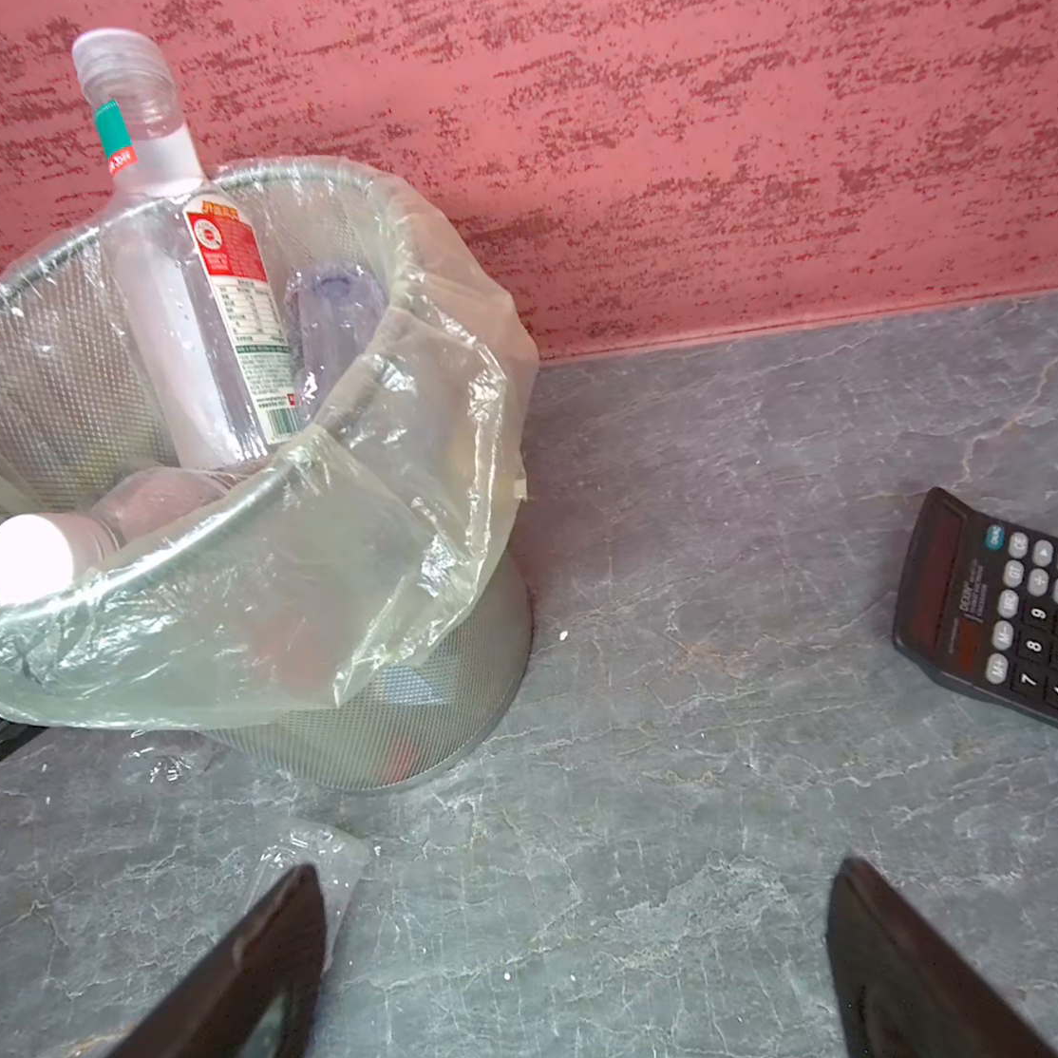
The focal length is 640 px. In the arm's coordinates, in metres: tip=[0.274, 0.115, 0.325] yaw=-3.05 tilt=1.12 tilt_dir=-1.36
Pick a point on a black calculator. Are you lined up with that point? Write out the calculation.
Black calculator: at (1030, 618)
Where the gripper would land if lowered straight down: (711, 1012)
Error right in the image ≈ 0.215 m
Error up in the image ≈ 0.184 m
Image right, in the arm's axes = (cos(yaw), sin(yaw)) = (cos(-3.05), sin(-3.05)) = (-0.996, -0.091)
Image up, in the arm's axes = (-sin(yaw), cos(yaw)) = (0.091, -0.996)
Move = error right × image right + error up × image up = 0.215 × (-0.996, -0.091) + 0.184 × (0.091, -0.996) = (-0.197, -0.203) m
Target = tip + move = (0.274, 0.115) + (-0.197, -0.203) = (0.077, -0.088) m
Distance to move = √((-0.197)² + (-0.203)²) = 0.283 m
Lined up (within 0.02 m)? 0.283 ≥ 0.02, so no
